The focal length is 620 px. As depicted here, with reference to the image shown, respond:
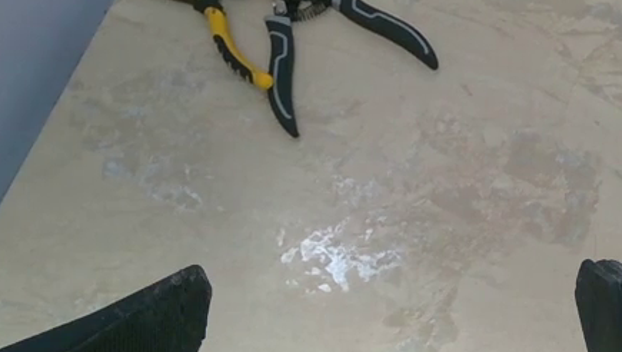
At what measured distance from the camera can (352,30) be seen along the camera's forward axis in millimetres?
490

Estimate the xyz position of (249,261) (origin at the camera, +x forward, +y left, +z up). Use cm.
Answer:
(42.0, 3.8, -5.6)

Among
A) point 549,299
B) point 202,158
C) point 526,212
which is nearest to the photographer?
point 549,299

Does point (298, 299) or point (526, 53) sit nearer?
point (298, 299)

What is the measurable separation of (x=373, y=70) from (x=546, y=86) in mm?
137

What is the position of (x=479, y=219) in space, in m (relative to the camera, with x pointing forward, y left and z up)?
(0.420, -0.119, -0.031)

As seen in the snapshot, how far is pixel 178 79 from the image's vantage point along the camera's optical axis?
1.573 ft

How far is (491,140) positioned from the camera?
0.444 meters

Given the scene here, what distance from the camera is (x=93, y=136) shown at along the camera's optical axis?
1.526ft

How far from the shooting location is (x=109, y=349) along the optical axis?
102 mm

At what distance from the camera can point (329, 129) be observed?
1.496 ft

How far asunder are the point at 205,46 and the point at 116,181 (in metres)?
0.120

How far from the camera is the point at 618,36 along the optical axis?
47.6 centimetres

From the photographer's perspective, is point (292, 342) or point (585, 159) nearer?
point (292, 342)

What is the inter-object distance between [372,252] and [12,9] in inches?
11.23

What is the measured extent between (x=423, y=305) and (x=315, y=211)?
9.8cm

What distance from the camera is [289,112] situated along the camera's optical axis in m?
0.455

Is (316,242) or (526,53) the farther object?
(526,53)

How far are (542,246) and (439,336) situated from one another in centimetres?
9.7

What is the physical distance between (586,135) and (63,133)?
378 millimetres

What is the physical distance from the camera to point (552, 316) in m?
0.389

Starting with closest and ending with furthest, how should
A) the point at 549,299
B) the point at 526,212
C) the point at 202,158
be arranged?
the point at 549,299
the point at 526,212
the point at 202,158

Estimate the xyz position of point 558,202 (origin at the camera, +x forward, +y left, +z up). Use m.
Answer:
(0.421, -0.178, -0.019)
